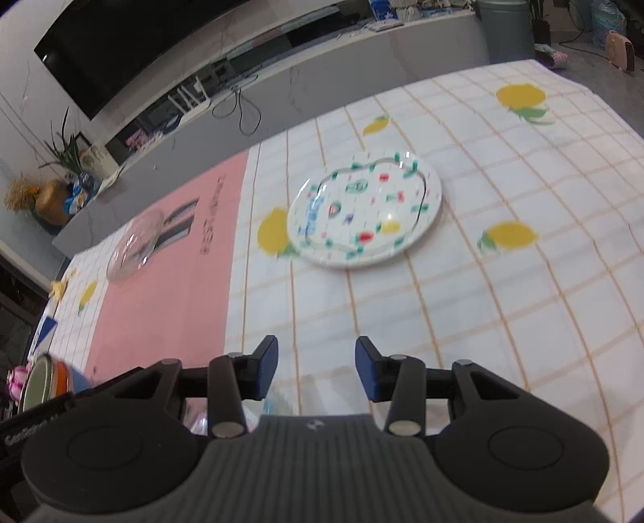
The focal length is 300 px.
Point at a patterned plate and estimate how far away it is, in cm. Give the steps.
Position in the image: (364, 211)
Opposite edges: (287, 235), (441, 184)
Apparent span = √((441 − 287)² + (235 − 184)²) = 162 px
Actual span ≈ 14.8 cm
Depth = focal length × actual span / apparent span = 300 × 14.8 / 162 = 27.4 cm
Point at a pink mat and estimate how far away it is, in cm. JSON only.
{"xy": [169, 306], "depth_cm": 32.4}
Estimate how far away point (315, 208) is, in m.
0.30
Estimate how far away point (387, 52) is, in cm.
108.4
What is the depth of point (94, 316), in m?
0.41
